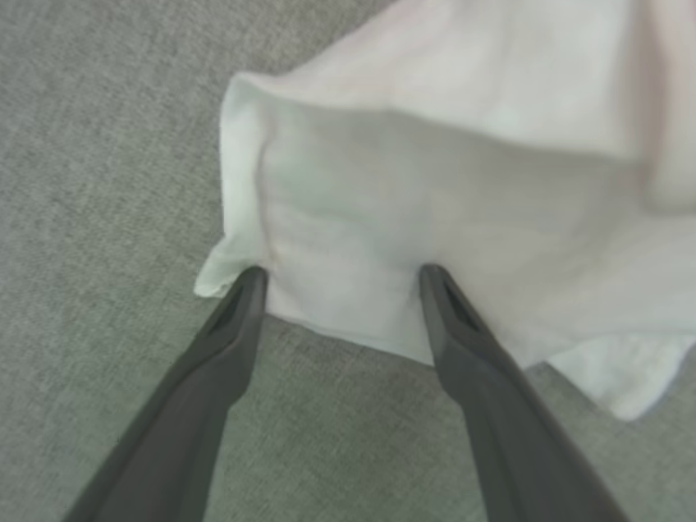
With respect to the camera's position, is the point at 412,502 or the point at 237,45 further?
the point at 412,502

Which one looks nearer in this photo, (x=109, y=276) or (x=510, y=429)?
(x=510, y=429)

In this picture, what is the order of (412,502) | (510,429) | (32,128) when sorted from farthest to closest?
(412,502) > (32,128) > (510,429)

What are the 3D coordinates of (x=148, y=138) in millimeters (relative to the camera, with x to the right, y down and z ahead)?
(-44, -27, 86)

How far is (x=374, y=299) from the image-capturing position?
0.098 metres

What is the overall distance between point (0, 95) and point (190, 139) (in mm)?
46

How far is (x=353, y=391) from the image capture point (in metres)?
0.100

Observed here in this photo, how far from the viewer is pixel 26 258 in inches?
3.65

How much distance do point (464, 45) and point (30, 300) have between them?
11.8 cm

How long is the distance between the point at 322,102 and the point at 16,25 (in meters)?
0.071

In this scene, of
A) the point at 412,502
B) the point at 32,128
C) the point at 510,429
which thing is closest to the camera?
the point at 510,429

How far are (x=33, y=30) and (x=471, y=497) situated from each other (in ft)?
0.511

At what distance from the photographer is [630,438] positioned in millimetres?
105

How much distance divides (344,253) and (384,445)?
5.1 cm

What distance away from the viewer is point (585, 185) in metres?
0.091

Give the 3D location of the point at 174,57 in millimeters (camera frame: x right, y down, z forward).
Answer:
(-37, -44, 82)

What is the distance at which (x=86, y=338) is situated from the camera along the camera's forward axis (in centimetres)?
9.7

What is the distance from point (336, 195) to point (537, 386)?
2.72 inches

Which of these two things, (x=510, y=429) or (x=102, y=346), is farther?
(x=102, y=346)

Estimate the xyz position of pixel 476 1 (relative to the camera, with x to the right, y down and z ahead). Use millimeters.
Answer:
(26, -53, 80)

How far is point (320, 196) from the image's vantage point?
9.1 cm

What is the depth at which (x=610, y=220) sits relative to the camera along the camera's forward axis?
0.306 feet

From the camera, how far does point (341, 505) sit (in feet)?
0.357
